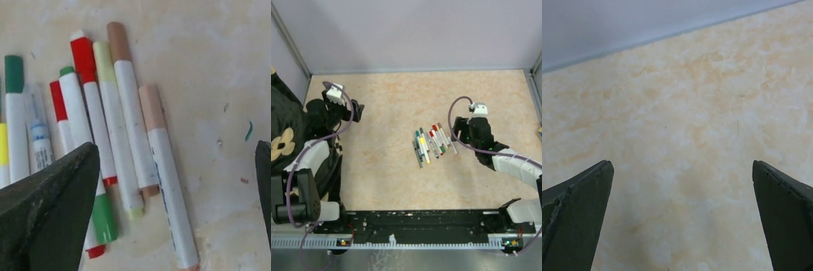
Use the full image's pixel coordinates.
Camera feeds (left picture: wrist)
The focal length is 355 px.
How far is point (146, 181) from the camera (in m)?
0.233
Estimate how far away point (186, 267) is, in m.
0.215
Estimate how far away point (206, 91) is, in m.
0.237
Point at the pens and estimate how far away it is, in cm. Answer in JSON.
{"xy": [118, 116], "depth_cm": 24.6}
